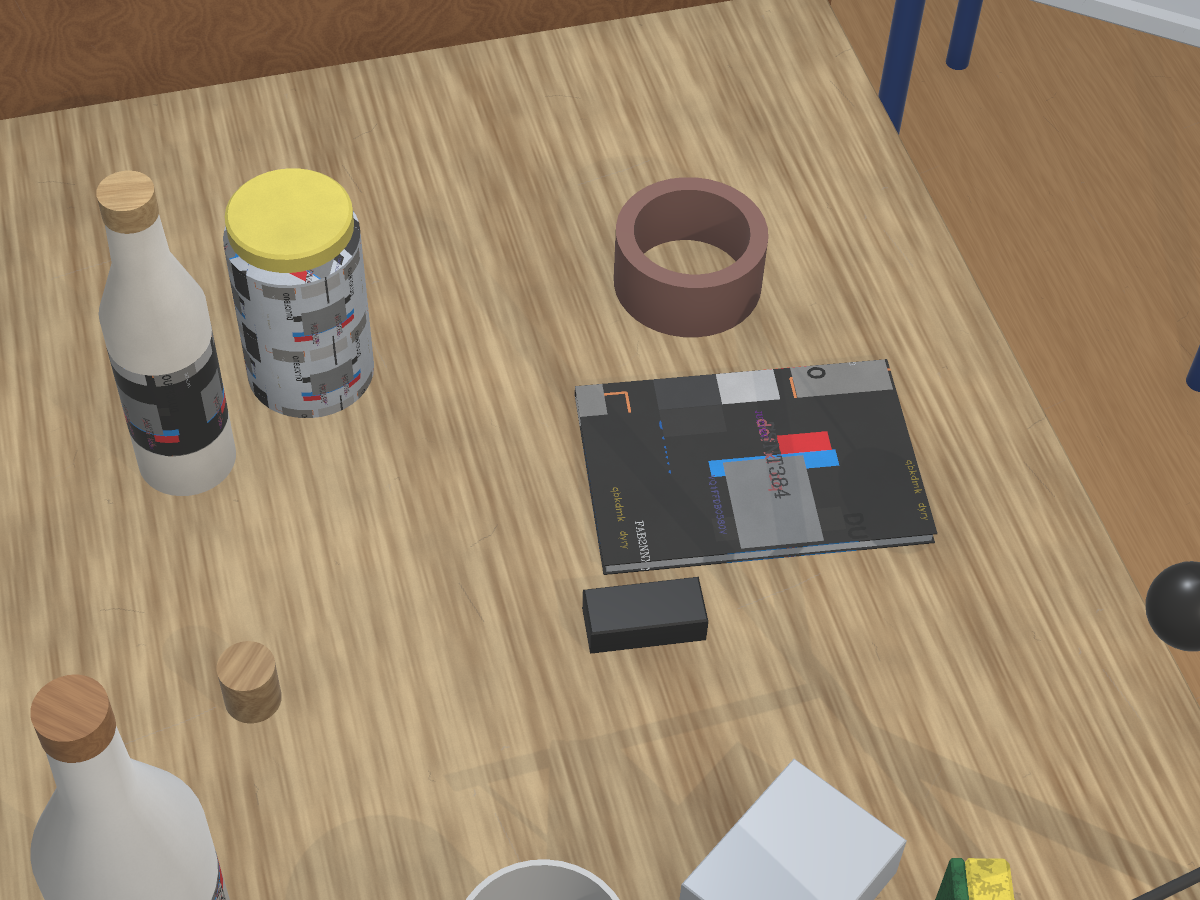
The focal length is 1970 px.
Q: depth from camera for the bottle near x=161, y=347
Tell me briefly.
A: Looks like 1.093 meters.
Q: depth from camera for the cylinder near x=249, y=682
Tell me briefly.
A: Looks like 1.082 meters.
Q: depth from camera for the block near x=644, y=615
Tell me briefly.
A: Looks like 1.130 meters.
